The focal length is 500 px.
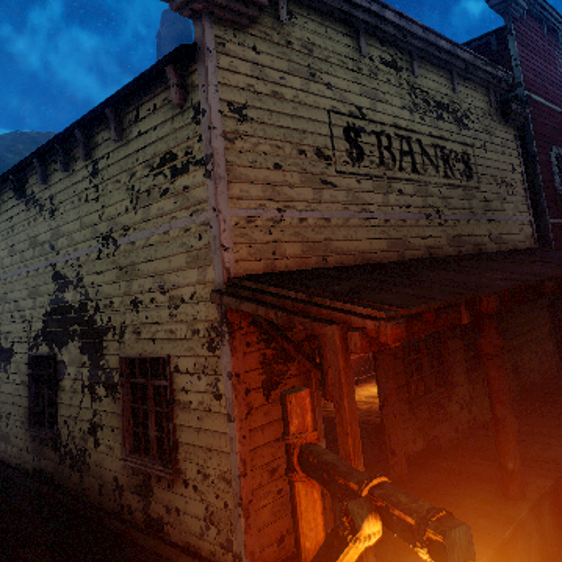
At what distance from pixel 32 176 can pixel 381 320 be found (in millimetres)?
9175

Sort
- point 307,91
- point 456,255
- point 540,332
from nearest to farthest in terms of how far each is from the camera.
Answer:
1. point 307,91
2. point 456,255
3. point 540,332

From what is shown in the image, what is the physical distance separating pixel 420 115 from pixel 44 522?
946 centimetres

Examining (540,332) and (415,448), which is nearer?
(415,448)

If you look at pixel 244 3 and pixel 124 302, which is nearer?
pixel 244 3

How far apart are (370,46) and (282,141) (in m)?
3.25

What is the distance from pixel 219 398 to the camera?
629 centimetres

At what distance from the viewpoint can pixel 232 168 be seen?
20.6 feet

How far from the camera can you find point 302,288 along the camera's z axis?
18.0ft

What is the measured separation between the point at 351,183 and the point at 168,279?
3.10m

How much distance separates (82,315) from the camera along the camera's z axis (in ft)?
29.9

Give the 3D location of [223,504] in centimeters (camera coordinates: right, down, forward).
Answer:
(-61, 249, 635)

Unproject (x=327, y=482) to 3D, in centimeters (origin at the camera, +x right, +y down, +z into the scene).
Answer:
(28, 110, 302)

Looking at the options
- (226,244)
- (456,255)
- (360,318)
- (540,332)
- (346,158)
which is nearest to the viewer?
(360,318)

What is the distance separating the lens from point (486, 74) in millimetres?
11329

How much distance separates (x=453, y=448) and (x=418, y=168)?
4.99 meters

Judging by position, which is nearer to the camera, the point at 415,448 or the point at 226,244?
the point at 226,244

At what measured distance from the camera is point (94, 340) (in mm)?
8792

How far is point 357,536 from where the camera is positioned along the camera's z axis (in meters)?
2.49

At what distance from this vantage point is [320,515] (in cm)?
349

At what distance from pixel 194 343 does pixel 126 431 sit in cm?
232

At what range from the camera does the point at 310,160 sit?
23.7ft

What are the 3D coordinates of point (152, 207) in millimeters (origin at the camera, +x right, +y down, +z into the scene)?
(-1777, -1083, 7234)
